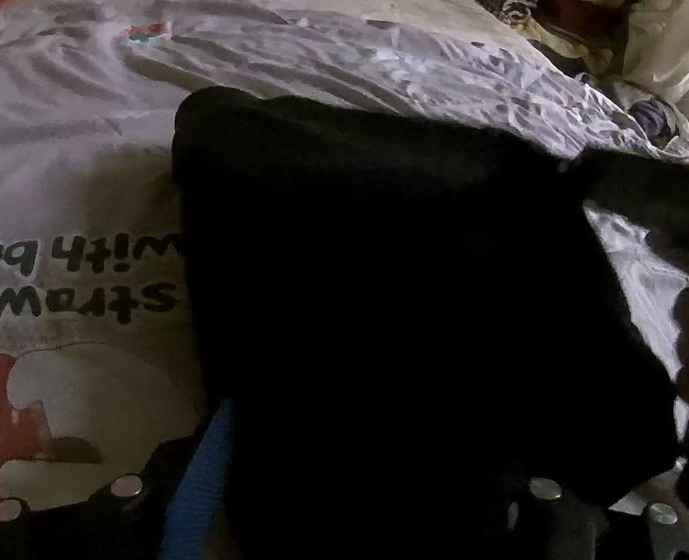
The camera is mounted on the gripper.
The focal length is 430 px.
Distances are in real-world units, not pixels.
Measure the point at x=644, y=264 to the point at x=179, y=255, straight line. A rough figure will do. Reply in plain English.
It comes to 36 cm.
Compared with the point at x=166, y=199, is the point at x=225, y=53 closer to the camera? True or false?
false
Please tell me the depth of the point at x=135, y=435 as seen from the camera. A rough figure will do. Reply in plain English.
It's 14 cm away.
